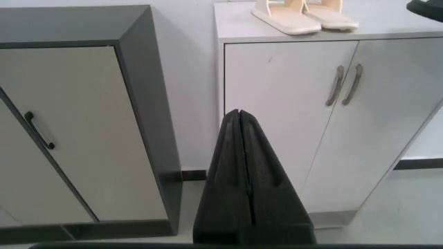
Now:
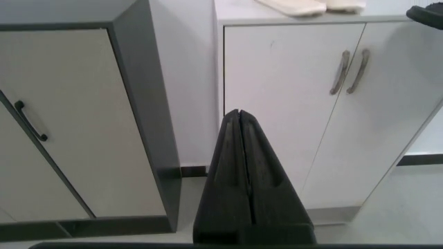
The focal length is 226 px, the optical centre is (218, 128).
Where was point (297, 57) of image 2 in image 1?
[294, 71]
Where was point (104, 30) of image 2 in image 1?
[111, 47]
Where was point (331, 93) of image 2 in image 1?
[327, 104]
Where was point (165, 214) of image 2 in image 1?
[166, 217]
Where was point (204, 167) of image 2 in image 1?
[204, 171]
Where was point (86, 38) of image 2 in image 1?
[94, 55]
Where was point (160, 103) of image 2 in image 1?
[163, 111]
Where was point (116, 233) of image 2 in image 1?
[119, 236]
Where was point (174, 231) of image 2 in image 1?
[175, 234]
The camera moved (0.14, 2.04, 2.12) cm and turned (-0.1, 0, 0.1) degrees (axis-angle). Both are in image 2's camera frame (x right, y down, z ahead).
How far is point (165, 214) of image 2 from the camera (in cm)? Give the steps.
In image 1: (166, 217)
Lens distortion: small
Without the rotation = (166, 217) rotated by (0.1, 0, -0.1) degrees = (166, 217)
Shift in y = 217 - 214 = 3 px, too small to triangulate
Estimated depth ~ 74.4 cm
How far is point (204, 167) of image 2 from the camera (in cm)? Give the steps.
In image 1: (204, 171)
Lens distortion: small
Without the rotation = (204, 171) rotated by (0.1, 0, -0.1) degrees = (204, 171)
Shift in y = 171 - 167 = 4 px, too small to triangulate
Estimated depth ~ 99.7 cm
